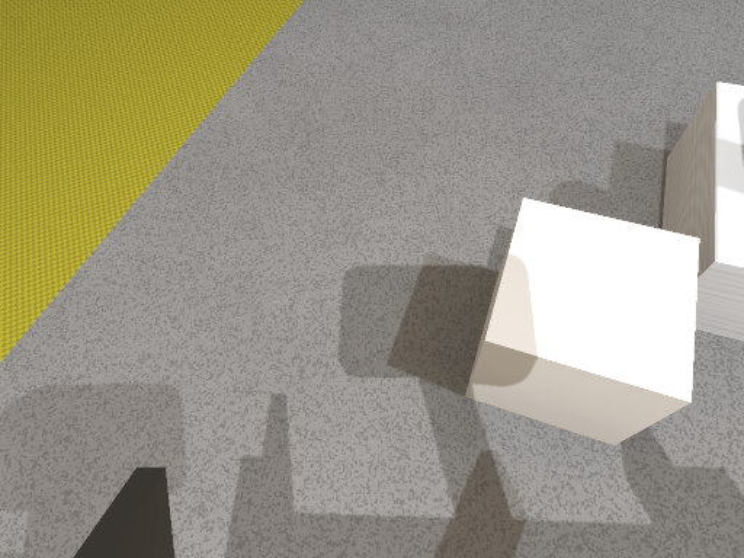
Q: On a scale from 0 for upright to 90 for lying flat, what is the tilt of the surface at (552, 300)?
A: approximately 90 deg
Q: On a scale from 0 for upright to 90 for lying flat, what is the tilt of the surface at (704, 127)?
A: approximately 0 deg
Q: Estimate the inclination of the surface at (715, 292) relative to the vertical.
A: approximately 0 deg
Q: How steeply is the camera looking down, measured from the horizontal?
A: approximately 60 deg
